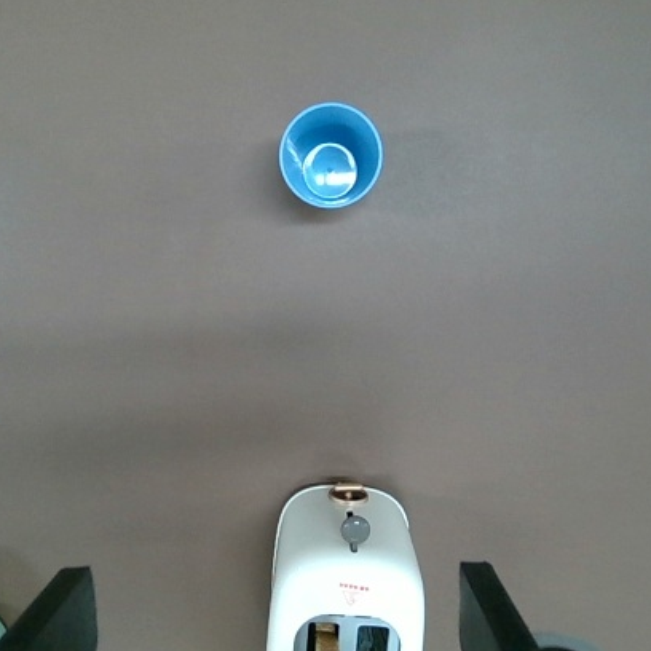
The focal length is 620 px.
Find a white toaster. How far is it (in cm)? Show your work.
Position in the image: (348, 587)
Edges: (271, 605), (422, 612)
Size in the image = √((422 - 271)² + (612 - 605)²) = 151 px
True size ≈ 12.7 cm
Depth = focal length · true size / size in the image = 620 · 12.7 / 151 = 52.1 cm
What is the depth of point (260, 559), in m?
0.670
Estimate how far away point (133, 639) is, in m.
0.692
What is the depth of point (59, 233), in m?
0.613
